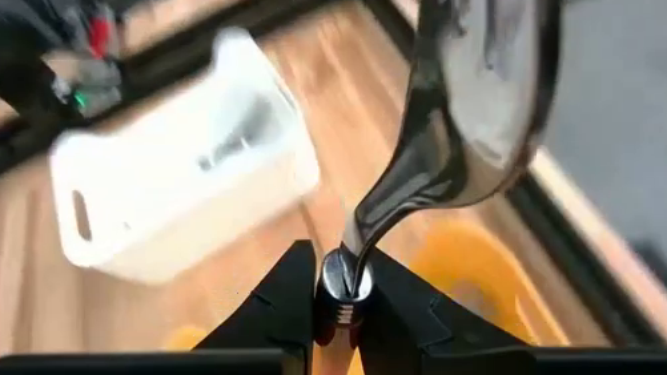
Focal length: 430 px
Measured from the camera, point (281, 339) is 6 centimetres away.
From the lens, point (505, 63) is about 7 centimetres away.
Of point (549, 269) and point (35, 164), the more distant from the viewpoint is point (35, 164).
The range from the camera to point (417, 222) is 32 centimetres.
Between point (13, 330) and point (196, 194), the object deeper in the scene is point (13, 330).
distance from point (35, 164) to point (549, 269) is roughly 52 centimetres
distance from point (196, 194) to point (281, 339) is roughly 24 centimetres
